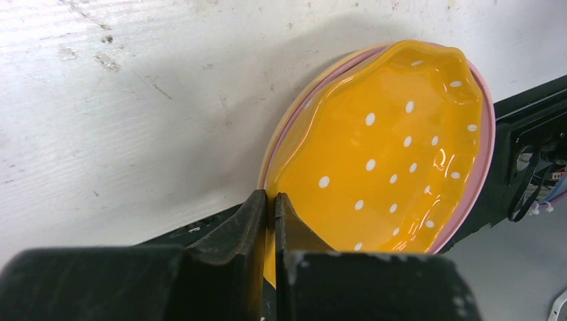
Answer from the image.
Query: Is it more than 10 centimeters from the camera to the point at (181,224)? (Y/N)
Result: Y
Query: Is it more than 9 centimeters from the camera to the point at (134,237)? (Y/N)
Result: Y
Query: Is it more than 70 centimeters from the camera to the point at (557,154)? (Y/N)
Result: N
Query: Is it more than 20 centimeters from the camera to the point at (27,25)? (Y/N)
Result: N
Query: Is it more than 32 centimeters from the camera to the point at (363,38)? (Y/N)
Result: N
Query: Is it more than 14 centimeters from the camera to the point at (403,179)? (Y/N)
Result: Y
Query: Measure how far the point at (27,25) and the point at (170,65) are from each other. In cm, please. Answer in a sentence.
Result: I get 6.2 centimeters.
